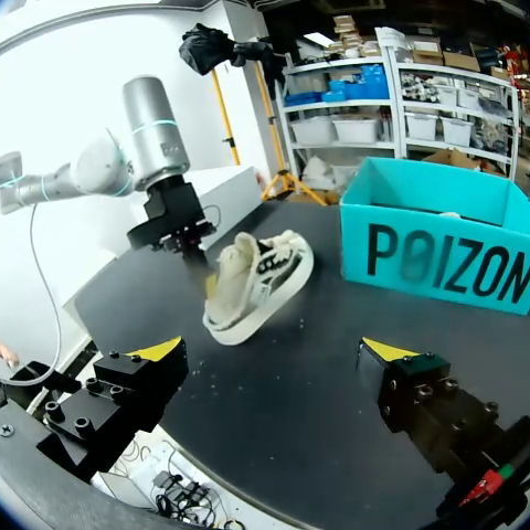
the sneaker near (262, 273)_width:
137 millimeters
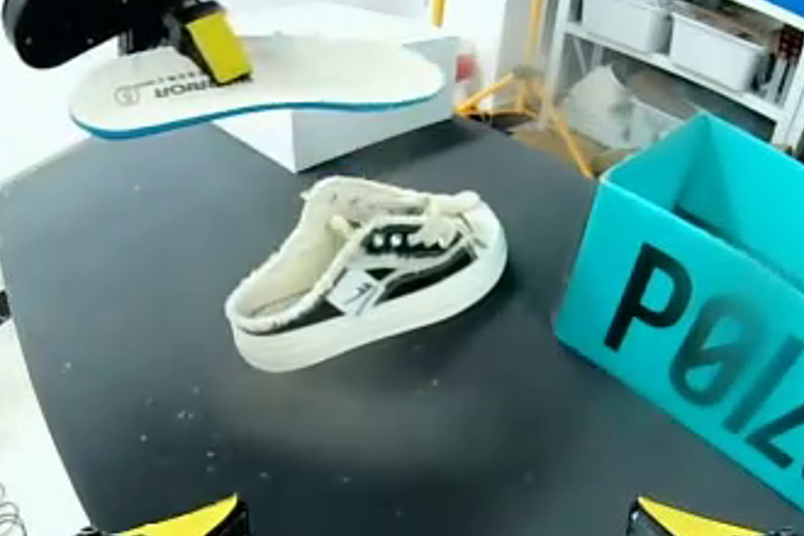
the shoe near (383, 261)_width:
138 millimeters
